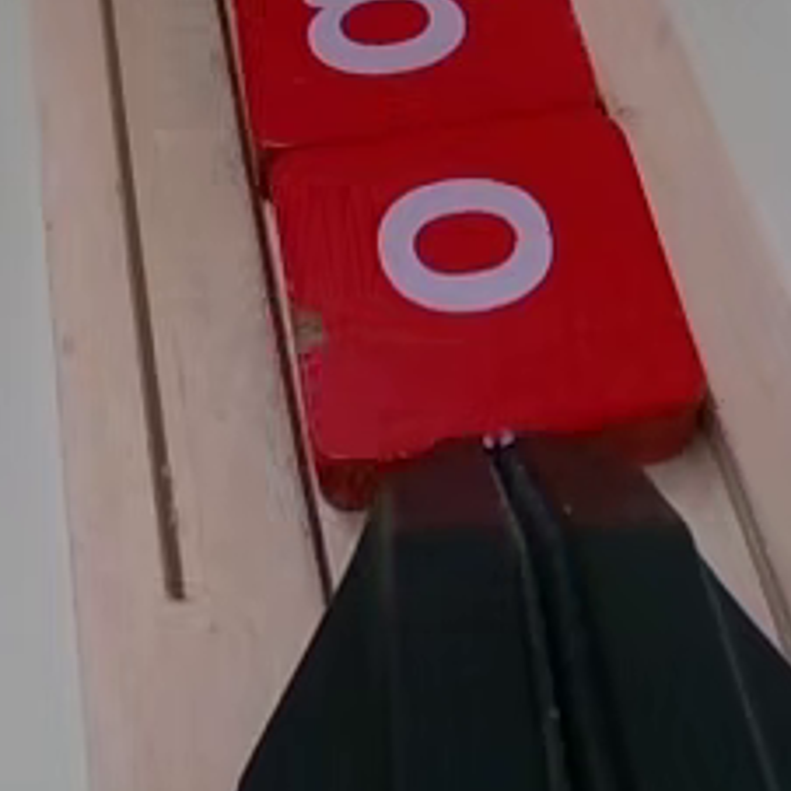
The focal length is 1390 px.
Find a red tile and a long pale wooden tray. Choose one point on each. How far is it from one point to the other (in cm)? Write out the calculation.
Red tile: pixel (474, 267), depth ≈ 11.2 cm
Long pale wooden tray: pixel (211, 554), depth ≈ 11.3 cm
Difference in the image plane ≈ 3.2 cm
Depth difference = 11.3 - 11.2 = 0.1 cm
Total distance = √(difference in the image plane² + depth difference²) = √(3.2² + 0.1²) = 3.2 cm
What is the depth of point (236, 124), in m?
0.14
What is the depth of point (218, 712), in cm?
10.6
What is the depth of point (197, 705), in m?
0.11
